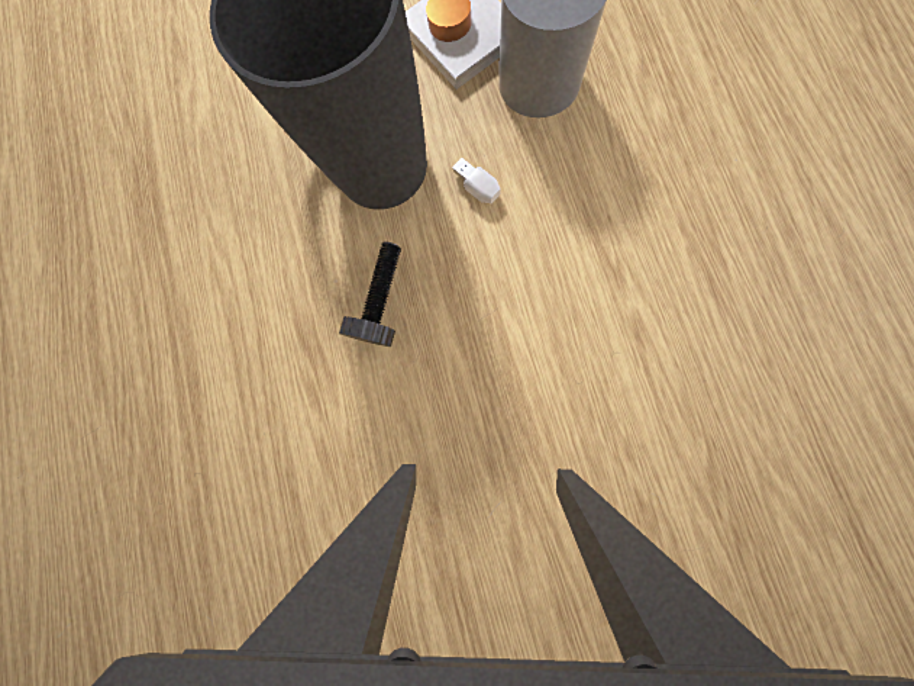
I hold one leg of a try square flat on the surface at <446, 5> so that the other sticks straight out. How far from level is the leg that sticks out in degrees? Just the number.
90

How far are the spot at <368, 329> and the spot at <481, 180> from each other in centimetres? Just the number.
11.0

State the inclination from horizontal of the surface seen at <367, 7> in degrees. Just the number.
87

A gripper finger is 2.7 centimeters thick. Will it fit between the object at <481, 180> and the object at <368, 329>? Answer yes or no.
yes

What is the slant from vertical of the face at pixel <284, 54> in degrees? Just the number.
3

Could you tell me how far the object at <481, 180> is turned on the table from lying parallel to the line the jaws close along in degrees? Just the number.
40

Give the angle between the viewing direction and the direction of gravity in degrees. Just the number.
9

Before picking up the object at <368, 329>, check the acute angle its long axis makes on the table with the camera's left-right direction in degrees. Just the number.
76

